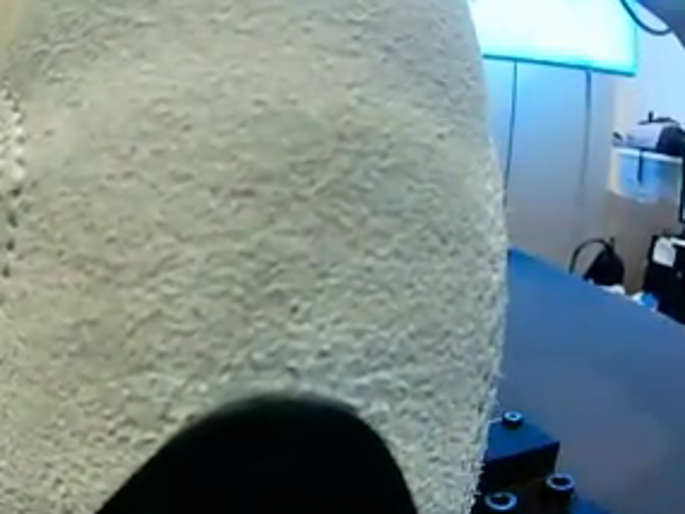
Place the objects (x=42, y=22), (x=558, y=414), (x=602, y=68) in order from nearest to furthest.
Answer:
(x=42, y=22)
(x=558, y=414)
(x=602, y=68)

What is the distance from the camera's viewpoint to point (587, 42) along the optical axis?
1649 millimetres

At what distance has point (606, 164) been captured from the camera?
9.020 feet

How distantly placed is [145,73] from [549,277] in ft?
1.33

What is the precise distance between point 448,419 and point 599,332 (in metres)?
0.28

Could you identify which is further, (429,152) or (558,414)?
(558,414)

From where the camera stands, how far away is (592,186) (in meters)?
2.72

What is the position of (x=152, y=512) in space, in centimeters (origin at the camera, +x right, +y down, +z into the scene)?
(-1.6, 2.4, 4.1)

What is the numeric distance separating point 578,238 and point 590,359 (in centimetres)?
274.3

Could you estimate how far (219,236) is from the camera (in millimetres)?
43

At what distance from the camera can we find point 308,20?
0.04m

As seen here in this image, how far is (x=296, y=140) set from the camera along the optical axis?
44 mm

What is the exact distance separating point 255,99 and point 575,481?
6.39 inches

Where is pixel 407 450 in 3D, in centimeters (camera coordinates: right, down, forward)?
(0.8, 2.0, 5.0)

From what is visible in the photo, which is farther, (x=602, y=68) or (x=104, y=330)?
(x=602, y=68)

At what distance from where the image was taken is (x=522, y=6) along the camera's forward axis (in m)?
1.71

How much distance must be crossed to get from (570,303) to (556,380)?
13.2cm

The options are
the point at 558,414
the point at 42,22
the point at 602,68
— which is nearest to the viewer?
the point at 42,22

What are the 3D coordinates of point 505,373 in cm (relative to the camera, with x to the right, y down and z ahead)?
(7.8, 5.4, 22.4)

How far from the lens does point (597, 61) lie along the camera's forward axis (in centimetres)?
165.4

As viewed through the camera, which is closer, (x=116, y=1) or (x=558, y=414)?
(x=116, y=1)

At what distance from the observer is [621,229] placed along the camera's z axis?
266.3cm

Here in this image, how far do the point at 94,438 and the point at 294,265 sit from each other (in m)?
0.02
